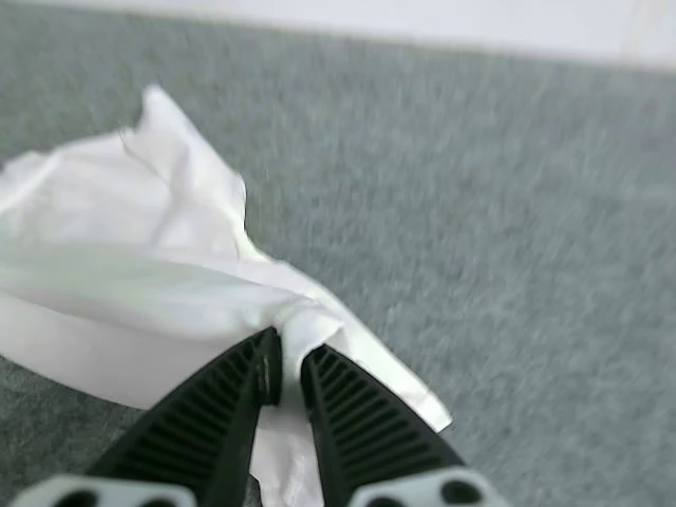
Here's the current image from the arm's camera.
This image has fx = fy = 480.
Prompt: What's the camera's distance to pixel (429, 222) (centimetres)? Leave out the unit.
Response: 34.5

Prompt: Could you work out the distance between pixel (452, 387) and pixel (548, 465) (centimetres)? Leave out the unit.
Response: 6.4

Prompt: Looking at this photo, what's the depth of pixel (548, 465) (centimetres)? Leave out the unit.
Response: 26.5

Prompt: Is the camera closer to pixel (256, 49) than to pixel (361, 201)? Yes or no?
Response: no

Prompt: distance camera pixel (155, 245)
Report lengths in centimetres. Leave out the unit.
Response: 30.7

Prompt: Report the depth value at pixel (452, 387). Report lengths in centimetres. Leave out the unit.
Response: 28.6

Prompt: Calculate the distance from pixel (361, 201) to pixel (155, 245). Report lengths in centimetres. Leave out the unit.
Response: 14.6

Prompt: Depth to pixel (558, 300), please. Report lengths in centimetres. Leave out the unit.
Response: 31.5

